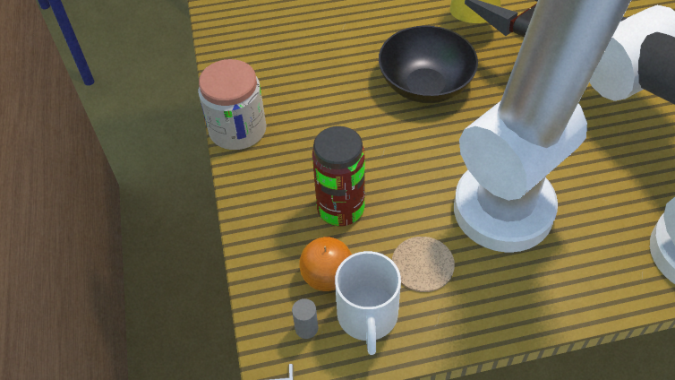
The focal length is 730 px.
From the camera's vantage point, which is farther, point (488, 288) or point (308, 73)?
point (308, 73)

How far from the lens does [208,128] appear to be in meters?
1.117

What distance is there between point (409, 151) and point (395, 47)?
0.196 m

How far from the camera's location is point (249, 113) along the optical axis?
3.512 ft

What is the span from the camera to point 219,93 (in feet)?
3.420

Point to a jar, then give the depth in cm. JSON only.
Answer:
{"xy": [232, 104], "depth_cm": 104.5}

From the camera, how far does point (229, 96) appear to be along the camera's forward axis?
1039 mm

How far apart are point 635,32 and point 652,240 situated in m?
0.285

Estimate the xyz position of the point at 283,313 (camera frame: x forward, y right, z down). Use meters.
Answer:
(0.964, -0.071, 0.161)

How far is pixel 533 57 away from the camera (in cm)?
75.9

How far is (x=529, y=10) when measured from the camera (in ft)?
3.623

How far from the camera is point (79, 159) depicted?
1.488 meters

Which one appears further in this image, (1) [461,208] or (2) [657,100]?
(2) [657,100]

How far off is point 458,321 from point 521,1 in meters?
0.651

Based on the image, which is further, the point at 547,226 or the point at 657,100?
the point at 657,100

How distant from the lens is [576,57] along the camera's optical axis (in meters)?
0.727

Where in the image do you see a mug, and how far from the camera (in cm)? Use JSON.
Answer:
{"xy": [368, 289], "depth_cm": 97.5}

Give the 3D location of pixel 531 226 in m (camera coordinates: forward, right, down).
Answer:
(0.990, 0.263, 0.049)

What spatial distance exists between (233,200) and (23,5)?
0.564 metres
